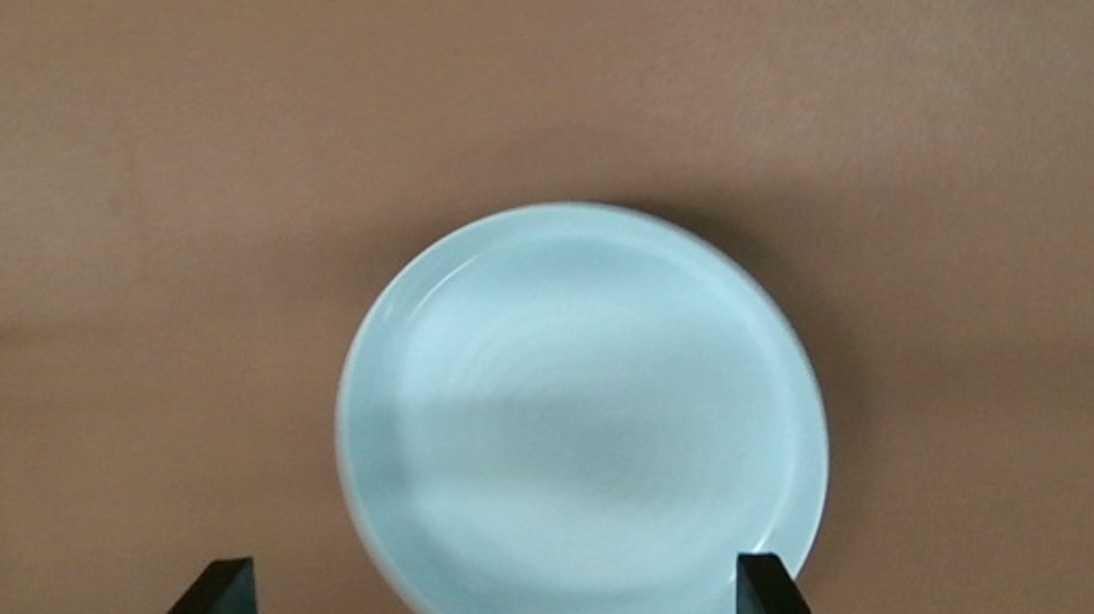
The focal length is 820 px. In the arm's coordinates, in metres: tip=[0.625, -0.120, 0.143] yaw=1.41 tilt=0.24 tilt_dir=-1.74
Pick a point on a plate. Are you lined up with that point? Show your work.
Plate: pixel (583, 419)
Going straight down, the gripper lands at: (616, 382)
Offset right in the picture: about -0.013 m
Offset up in the picture: about -0.015 m
Picture right, in the arm's axes = (cos(yaw), sin(yaw)) = (cos(1.41), sin(1.41)) = (0.160, 0.987)
Picture up, in the arm's axes = (-sin(yaw), cos(yaw)) = (-0.987, 0.160)
Move = offset right * picture right + offset up * picture up = -0.013 * (0.160, 0.987) + (-0.015) * (-0.987, 0.160) = (0.013, -0.015) m
New position = tip + move = (0.625, -0.120) + (0.013, -0.015) = (0.638, -0.135) m
Length of the move = sqrt(0.013^2 + (-0.015)^2) = 0.01985 m
Lined up (within 0.02 m)? 0.01985 < 0.02, so yes
